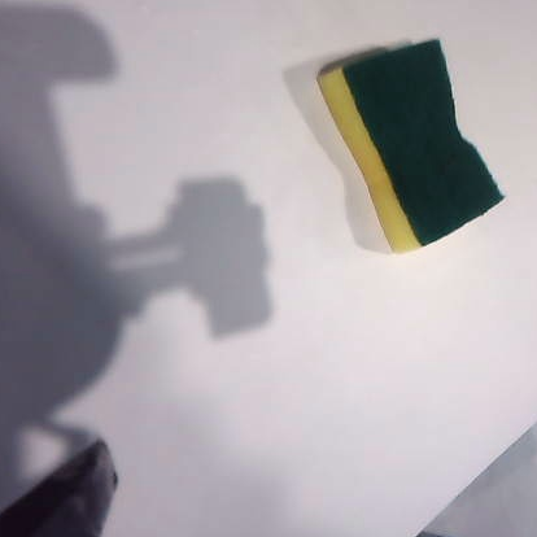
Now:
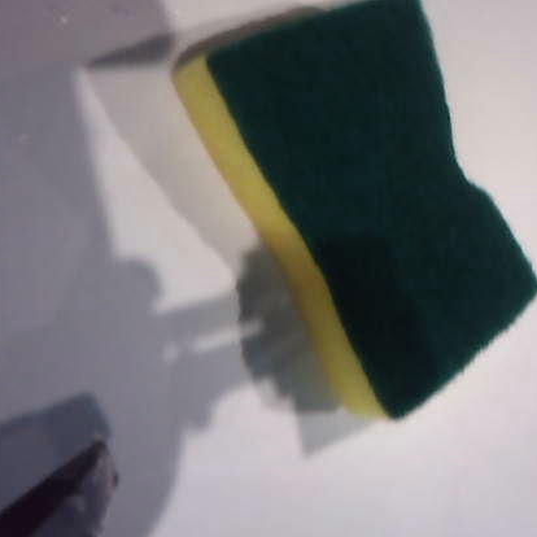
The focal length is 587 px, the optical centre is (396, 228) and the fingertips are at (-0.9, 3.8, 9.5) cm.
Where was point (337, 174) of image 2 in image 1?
[396, 128]
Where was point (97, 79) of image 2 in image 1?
[286, 78]
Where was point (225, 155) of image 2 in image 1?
[342, 117]
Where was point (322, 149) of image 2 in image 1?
[389, 116]
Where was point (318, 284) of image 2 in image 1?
[385, 182]
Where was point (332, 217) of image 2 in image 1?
[393, 149]
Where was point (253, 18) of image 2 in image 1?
[353, 52]
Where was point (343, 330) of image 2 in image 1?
[396, 206]
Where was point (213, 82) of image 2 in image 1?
[342, 80]
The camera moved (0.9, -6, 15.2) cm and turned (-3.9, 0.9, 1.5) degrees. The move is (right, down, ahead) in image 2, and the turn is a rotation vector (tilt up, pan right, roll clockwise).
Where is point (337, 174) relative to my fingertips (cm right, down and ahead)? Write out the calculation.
Match in image 1: (396, 128)
Lens distortion: small
With the camera's turn undone = (396, 128) rotated by (3.9, -0.9, -1.5) degrees = (384, 86)
Disparity in y = 86 - 174 = -88 px
Pixels from centre = 86 - 228 = -142 px
Depth = (focal length × move down - pixels from centre × move ahead) / disparity = (587 × (-6) - (-142) × 15.2) / (-88) = (-3522 - (-2158.4)) / (-88) = -1363.6 / (-88) = 15.5 cm
Right of the camera = (x - centre x) × depth / focal length = (337 - 396) × 15.5 / 587 = -1.6 cm
Down from the camera = (y - centre y) × depth / focal length = (174 - 228) × 15.5 / 587 = -1.4 cm
Offset = (right, down, depth) - fingertips = (-1.6, -1.4, 15.5) - (-0.9, 3.8, 9.5) = (-0.7, -5.2, 6.0) cm
Between the fingers? no
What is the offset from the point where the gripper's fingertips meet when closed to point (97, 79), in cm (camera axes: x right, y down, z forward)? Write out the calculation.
Match in image 1: (286, 78)
Lens distortion: small
With the camera's turn undone = (286, 78) rotated by (3.9, -0.9, -1.5) degrees = (270, 37)
Disparity in x = 270 - 97 = 173 px
Pixels from centre = 270 - 396 = -126 px
Depth = (focal length × move right - pixels from centre × move ahead) / disparity = (587 × 0.9 - (-126) × 15.2) / 173 = (528.3 - (-1915.2)) / 173 = 2443.5 / 173 = 14.1 cm
Right of the camera = (x - centre x) × depth / focal length = (97 - 396) × 14.1 / 587 = -7.2 cm
Down from the camera = (y - centre y) × depth / focal length = (79 - 228) × 14.1 / 587 = -3.6 cm
Offset = (right, down, depth) - fingertips = (-7.2, -3.6, 14.1) - (-0.9, 3.8, 9.5) = (-6.3, -7.4, 4.6) cm
Between the fingers? no
